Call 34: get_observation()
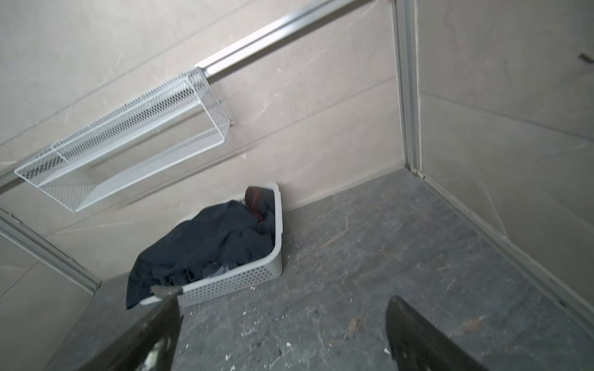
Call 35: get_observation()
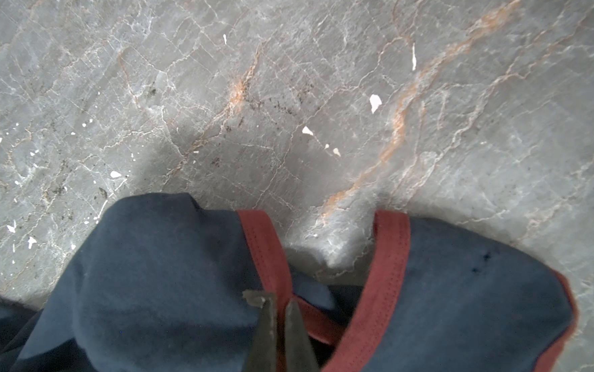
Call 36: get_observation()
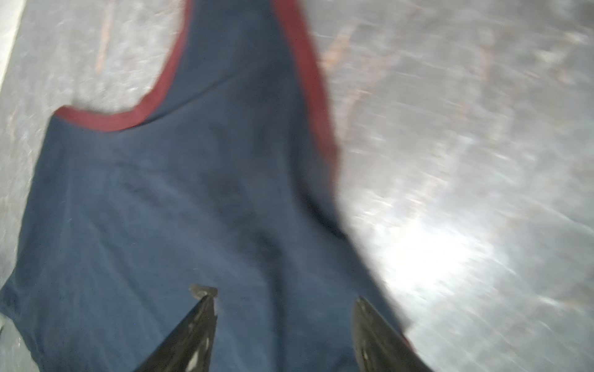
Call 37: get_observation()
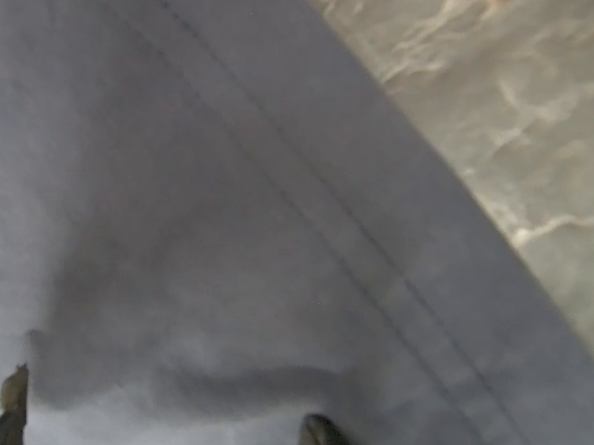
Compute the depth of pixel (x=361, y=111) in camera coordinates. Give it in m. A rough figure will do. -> The depth is 0.08 meters.
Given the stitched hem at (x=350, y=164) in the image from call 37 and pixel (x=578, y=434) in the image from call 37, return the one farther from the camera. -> Pixel (x=578, y=434) in the image from call 37, I'd say.
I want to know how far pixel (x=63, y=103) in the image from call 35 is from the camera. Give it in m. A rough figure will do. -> Pixel (x=63, y=103) in the image from call 35 sits about 0.17 meters away.
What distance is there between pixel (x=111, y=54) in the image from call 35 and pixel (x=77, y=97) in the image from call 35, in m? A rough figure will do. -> Close to 0.05 meters.
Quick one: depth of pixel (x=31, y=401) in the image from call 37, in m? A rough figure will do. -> About 0.10 meters.
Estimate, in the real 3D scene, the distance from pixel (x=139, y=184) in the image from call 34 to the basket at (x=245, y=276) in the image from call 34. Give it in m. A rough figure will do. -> Approximately 0.42 meters.
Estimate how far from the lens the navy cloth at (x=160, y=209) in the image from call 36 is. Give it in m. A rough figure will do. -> 0.23 meters or so.
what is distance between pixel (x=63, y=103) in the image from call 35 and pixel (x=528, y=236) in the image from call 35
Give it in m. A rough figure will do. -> They're about 0.35 meters apart.
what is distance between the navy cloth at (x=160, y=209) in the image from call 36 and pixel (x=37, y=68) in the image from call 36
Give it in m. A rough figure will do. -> About 0.27 meters, straight-line.
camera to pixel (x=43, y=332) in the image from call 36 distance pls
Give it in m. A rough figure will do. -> I'd say 0.37 meters.
